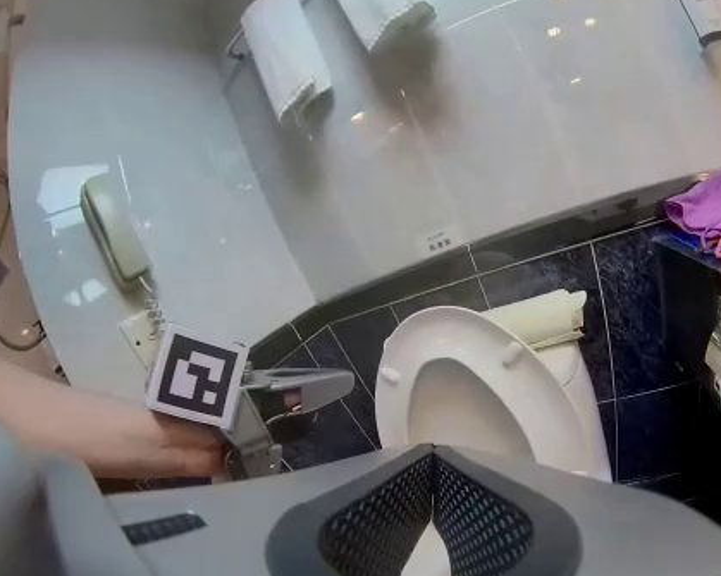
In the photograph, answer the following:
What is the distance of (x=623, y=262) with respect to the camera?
31.9 centimetres

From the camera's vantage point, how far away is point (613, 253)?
0.327 m

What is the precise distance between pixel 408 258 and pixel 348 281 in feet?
0.597

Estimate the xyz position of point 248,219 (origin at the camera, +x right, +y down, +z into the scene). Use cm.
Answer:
(-29.2, -17.7, 68.1)

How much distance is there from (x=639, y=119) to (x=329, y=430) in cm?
95.3

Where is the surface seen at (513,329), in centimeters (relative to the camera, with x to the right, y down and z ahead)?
(26.6, 7.1, 39.9)

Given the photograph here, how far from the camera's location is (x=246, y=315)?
1.989ft

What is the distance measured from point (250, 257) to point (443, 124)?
521 mm

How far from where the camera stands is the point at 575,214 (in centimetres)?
34.9

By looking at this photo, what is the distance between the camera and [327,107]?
539mm

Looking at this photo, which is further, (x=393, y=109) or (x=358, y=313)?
(x=358, y=313)

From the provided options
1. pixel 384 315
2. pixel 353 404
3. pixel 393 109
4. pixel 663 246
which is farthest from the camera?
pixel 353 404

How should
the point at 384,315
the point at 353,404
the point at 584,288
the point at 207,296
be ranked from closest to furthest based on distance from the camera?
the point at 584,288 → the point at 207,296 → the point at 384,315 → the point at 353,404

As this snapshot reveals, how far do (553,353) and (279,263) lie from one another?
0.671 m

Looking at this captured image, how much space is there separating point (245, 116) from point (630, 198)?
3.029 ft

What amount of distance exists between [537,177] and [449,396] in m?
0.411

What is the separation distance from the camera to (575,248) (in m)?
0.367

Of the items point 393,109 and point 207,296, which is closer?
point 393,109

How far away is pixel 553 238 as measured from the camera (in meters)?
0.385

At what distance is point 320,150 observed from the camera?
0.585 meters

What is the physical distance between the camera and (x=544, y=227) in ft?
1.274

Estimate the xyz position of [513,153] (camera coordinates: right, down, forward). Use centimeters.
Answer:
(25.2, -24.5, 38.0)
